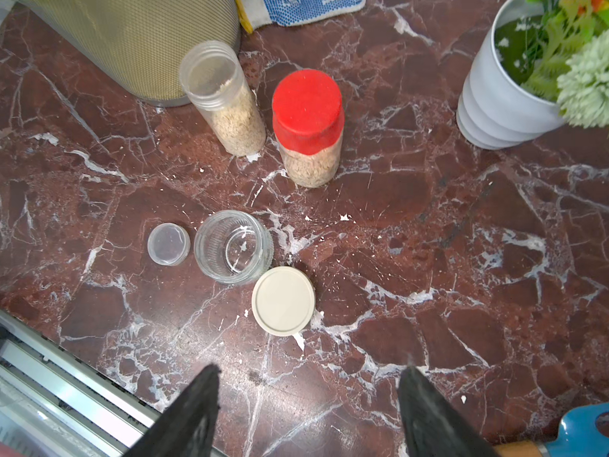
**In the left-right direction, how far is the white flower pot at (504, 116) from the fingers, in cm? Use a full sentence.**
With respect to the gripper tips, the lateral displacement of the white flower pot at (504, 116) is 20.6 cm to the right.

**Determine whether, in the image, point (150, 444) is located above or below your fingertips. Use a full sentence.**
In the image, point (150, 444) is below the fingertips.

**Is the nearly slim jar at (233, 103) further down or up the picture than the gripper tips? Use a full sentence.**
In the picture, the nearly slim jar at (233, 103) appears further up.

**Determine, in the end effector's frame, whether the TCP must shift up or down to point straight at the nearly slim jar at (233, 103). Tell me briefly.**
Move the gripper up.

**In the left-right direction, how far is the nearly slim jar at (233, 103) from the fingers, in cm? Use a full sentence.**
With respect to the gripper tips, the lateral displacement of the nearly slim jar at (233, 103) is 8.2 cm to the left.

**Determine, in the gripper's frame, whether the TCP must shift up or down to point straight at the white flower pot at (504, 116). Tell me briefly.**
The gripper should go up.

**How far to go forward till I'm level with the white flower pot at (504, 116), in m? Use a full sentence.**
The approach depth from the fingertips to the white flower pot at (504, 116) is about 0.231 m.

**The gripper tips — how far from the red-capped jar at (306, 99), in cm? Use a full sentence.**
Right now, the red-capped jar at (306, 99) is 21.7 cm from the gripper tips.

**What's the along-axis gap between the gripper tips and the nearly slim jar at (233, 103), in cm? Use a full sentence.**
Measured along the approach axis, the fingertips are short of the nearly slim jar at (233, 103) by 24.0 cm.

